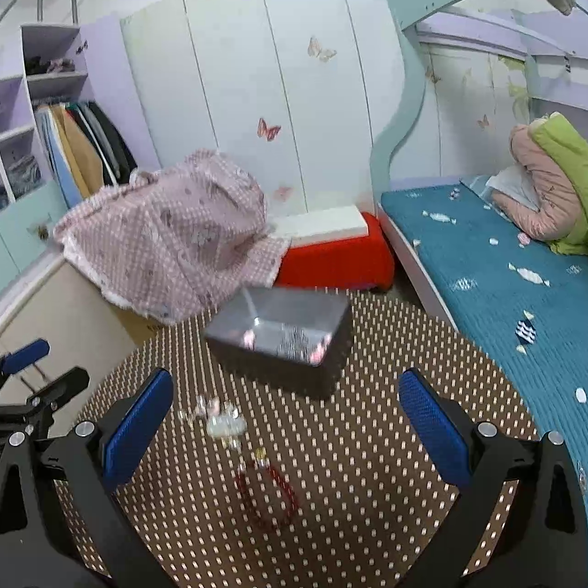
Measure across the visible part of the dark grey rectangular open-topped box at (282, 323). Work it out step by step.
Physical size ≈ 11.2 cm
Opposite edges: (265, 383), (293, 288)
Size in the image = √((293 - 265)² + (383 - 288)²) = 99 px
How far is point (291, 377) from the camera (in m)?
0.268
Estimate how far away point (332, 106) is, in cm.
117.4
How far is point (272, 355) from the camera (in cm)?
25.8
